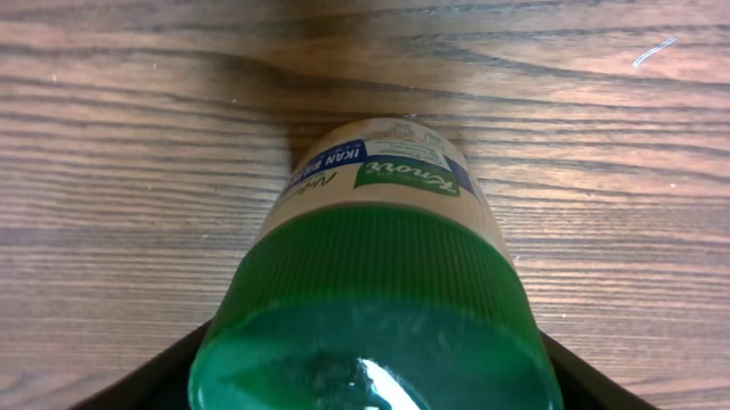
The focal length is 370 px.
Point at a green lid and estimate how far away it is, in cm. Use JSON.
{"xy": [373, 318], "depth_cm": 5.8}
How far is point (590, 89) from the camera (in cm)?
12.1
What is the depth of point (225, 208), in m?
0.144
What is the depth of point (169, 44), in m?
0.114
